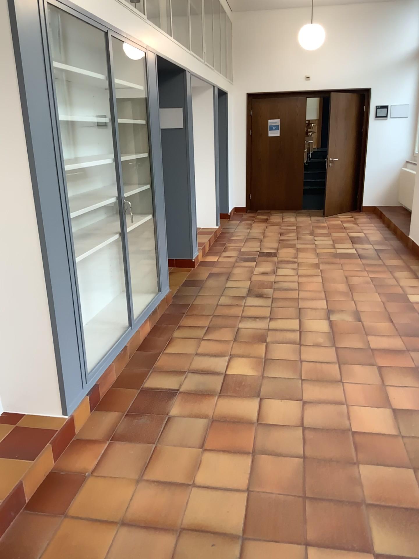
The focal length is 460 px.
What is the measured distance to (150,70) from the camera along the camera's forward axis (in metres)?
3.59

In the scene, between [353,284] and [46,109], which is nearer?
[46,109]

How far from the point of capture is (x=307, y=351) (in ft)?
10.9

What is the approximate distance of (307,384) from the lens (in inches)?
114

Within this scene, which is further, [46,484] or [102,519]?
[46,484]

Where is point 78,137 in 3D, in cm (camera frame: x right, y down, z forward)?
(-94, -98, 334)

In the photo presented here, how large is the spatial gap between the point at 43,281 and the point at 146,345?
1405mm

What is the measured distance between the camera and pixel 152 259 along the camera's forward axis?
13.4 ft

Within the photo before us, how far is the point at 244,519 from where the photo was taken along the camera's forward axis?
190cm

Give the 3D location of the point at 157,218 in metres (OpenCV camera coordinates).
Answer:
(-0.44, -0.47, 3.96)

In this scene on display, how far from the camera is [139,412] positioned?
264cm

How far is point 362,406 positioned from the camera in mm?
2656

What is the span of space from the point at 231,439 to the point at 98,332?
1307 millimetres

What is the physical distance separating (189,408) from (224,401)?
0.70 ft

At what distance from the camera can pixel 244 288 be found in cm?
471

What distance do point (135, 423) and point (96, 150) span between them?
6.42 ft

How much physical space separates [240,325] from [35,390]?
1.82 metres

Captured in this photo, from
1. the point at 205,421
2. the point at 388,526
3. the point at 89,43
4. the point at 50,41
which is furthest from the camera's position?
the point at 89,43

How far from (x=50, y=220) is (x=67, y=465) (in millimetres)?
1180

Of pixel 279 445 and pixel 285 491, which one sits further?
pixel 279 445

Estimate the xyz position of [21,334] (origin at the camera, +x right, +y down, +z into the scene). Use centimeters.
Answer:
(-95, 31, 235)

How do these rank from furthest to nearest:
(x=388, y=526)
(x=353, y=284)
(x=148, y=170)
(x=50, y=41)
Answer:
(x=353, y=284) > (x=148, y=170) > (x=50, y=41) > (x=388, y=526)

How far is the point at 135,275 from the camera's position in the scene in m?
3.97
